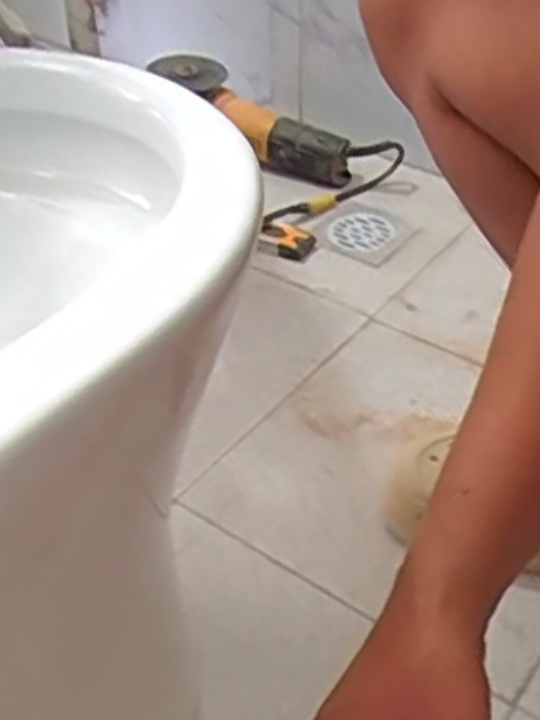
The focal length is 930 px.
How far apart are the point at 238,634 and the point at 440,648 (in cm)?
26.6

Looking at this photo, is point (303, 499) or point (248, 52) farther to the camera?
point (248, 52)

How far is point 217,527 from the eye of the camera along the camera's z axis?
0.732 m

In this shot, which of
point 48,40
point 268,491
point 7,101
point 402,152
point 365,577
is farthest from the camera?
point 48,40

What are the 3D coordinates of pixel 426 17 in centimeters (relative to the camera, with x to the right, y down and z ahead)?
(8.6, -18.8, 50.5)

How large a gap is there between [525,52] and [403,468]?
1.078ft

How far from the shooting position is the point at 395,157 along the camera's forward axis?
109.5 cm

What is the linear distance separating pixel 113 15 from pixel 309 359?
2.072ft

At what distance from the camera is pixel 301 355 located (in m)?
0.866

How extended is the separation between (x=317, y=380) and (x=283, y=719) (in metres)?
0.322

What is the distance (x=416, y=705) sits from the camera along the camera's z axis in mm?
398

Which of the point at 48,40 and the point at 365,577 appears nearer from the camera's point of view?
the point at 365,577

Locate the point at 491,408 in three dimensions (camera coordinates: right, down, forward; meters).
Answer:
(0.102, 0.022, 0.429)

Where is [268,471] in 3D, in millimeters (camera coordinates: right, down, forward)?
(-1, 93, 779)

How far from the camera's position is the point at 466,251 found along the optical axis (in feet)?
3.266

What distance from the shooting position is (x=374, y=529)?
2.366 feet

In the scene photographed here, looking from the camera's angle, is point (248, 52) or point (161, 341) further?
point (248, 52)

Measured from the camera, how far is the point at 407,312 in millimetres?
924

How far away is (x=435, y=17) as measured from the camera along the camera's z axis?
1.645ft

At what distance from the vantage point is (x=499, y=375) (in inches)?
17.08

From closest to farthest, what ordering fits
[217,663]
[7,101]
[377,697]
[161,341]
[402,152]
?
[161,341] → [377,697] → [7,101] → [217,663] → [402,152]

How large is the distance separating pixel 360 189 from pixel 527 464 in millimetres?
719

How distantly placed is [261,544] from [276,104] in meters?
0.687
